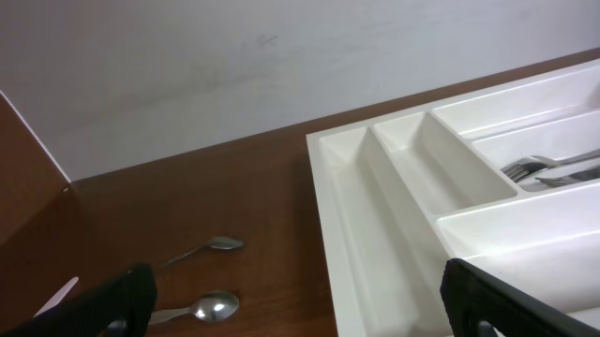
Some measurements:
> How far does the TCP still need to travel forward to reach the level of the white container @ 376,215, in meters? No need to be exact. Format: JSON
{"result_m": 0.22}
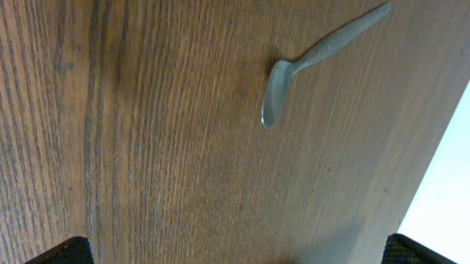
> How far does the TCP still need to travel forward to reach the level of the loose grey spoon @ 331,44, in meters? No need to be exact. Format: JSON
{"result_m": 0.12}
